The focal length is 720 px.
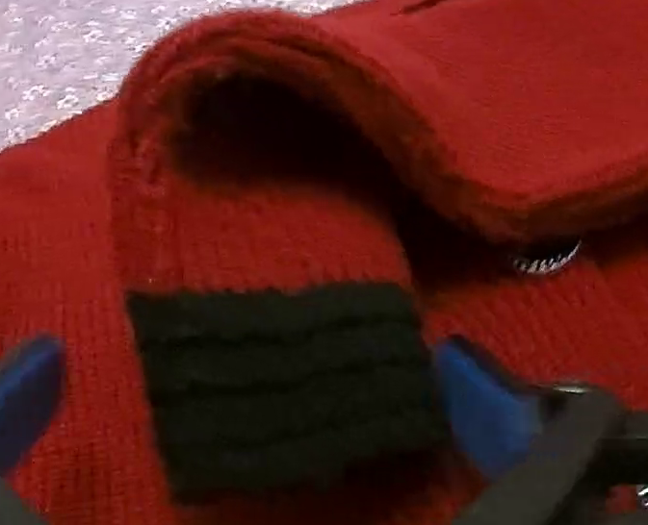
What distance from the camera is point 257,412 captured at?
5.10 inches

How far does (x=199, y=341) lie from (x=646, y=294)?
0.352ft

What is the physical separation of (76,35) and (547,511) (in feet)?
1.201

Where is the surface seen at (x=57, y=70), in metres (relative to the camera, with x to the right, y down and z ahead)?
(-0.137, -0.098, 0.343)

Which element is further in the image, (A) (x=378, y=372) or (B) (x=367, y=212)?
(B) (x=367, y=212)

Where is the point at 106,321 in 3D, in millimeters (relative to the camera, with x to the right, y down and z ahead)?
(-59, 17, 191)

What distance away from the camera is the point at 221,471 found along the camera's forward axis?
0.127m

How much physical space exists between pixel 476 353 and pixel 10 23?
0.386m

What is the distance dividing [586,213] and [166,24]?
0.259 metres

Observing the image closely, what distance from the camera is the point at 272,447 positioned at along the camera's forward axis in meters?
0.128

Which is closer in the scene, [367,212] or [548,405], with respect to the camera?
[548,405]

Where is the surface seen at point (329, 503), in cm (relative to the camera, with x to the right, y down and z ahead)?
(0.2, 4.8, 13.8)

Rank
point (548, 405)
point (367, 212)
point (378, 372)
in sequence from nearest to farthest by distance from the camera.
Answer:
point (548, 405), point (378, 372), point (367, 212)

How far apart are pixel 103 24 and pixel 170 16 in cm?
4.2

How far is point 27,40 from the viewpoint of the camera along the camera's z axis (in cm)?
37.5

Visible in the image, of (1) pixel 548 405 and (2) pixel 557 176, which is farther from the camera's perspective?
(2) pixel 557 176

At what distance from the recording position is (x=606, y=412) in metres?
0.093

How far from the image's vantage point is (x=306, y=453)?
0.419 feet

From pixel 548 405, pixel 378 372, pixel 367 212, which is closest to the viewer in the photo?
pixel 548 405

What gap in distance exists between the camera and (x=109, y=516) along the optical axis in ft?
0.496

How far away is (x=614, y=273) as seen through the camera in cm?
17.1

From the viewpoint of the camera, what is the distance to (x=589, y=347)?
0.157 m

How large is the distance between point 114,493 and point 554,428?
106 millimetres
